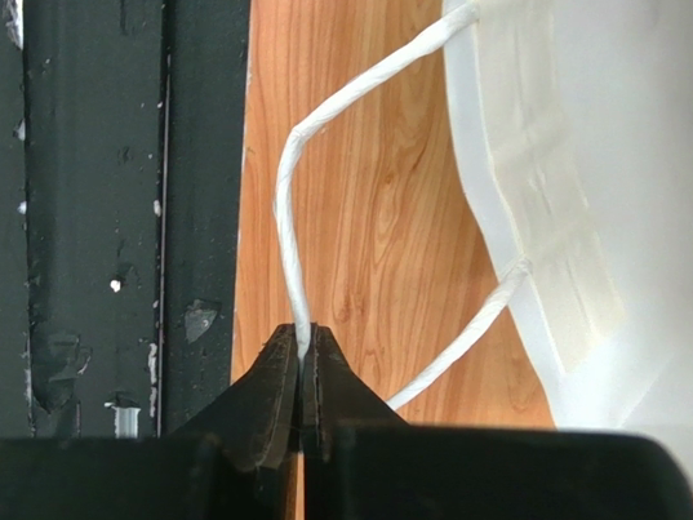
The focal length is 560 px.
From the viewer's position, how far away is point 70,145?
25.0cm

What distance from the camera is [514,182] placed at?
17.3 cm

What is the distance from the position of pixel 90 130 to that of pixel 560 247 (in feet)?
0.679

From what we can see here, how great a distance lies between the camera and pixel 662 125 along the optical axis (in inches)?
11.70

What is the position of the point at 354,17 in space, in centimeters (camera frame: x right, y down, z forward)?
(0.3, -11.5, 26.7)

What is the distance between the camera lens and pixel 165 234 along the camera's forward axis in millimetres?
275

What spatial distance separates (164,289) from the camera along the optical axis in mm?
278

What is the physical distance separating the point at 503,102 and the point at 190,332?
0.193 metres

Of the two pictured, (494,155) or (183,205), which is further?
(183,205)

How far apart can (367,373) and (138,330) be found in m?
0.123

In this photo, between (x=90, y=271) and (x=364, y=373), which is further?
(x=364, y=373)

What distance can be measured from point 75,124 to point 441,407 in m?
0.241

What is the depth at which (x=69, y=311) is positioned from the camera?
26.2cm

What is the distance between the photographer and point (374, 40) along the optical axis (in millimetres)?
271

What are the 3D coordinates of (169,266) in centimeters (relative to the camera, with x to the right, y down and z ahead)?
(-9.1, 0.3, 27.8)

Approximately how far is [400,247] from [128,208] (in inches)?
5.45

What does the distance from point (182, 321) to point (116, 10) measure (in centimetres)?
15.1

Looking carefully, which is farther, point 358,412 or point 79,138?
point 79,138

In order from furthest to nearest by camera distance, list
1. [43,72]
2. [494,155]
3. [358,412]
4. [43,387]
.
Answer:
[43,387], [43,72], [494,155], [358,412]

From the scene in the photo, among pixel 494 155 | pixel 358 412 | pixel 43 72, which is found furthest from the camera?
pixel 43 72

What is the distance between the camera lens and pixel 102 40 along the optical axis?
9.66 inches

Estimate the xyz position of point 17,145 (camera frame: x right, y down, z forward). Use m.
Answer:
(-0.151, -0.053, 0.243)

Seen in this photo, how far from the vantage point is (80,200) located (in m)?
0.255
